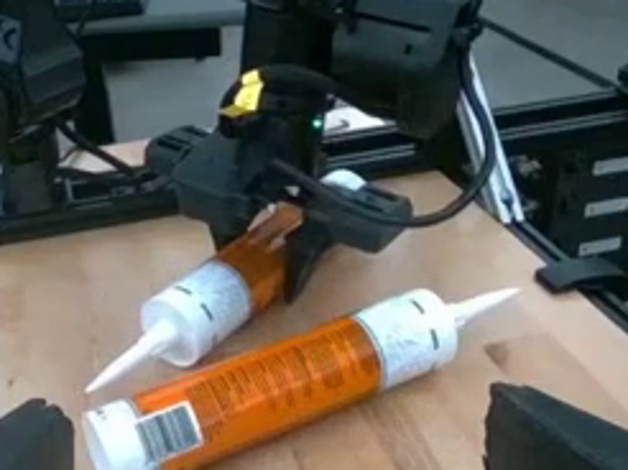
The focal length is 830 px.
will need to grip the orange sealant tube @ <164, 432>, how wide is it
Answer:
I'd estimate 43 mm.
Checking: how far is the orange sealant tube @ <164, 432> from my camera right now?
Answer:
Depth: 418 mm.
